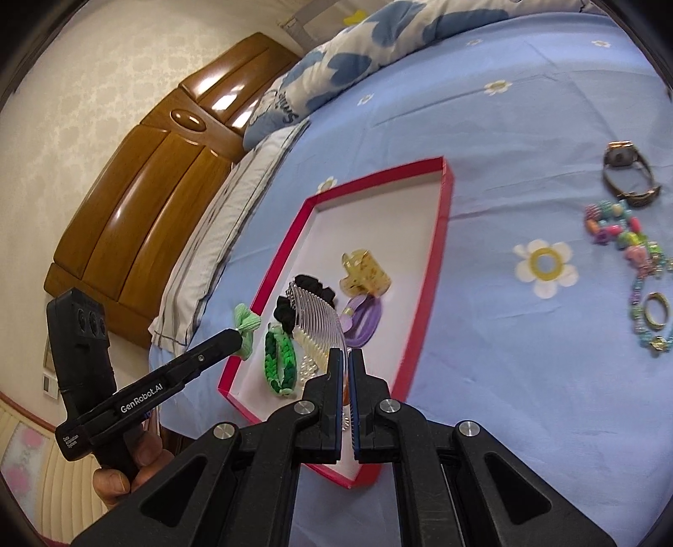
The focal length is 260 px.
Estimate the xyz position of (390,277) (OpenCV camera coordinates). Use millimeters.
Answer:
(42, -10, 222)

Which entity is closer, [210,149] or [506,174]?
[506,174]

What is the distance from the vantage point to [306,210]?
35.6 centimetres

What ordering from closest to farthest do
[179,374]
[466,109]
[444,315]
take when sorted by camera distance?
[179,374] → [444,315] → [466,109]

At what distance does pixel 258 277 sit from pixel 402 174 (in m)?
0.26

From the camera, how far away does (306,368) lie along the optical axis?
22.6 centimetres

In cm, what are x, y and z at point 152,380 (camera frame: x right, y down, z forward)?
(-11.4, 5.5, 11.7)

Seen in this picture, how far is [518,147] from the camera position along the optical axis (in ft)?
0.60

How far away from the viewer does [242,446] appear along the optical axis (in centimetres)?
6.3

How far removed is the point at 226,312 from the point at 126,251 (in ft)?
2.10

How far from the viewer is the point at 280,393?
221mm

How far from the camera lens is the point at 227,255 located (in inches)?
21.61

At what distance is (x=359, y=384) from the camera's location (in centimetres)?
9.3

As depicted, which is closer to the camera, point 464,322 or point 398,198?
point 464,322

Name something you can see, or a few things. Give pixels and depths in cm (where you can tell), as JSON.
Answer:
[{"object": "watch", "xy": [626, 177]}, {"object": "clear hair comb", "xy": [319, 322]}, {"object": "purple tie", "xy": [363, 319]}, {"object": "colourful bead bracelet", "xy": [631, 244]}, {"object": "wooden headboard", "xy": [147, 189], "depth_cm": 71.1}, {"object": "red-rimmed white tray", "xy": [442, 210], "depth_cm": 19.3}]

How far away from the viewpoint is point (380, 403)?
7.9 centimetres

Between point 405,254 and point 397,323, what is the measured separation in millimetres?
66

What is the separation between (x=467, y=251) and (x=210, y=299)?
507mm
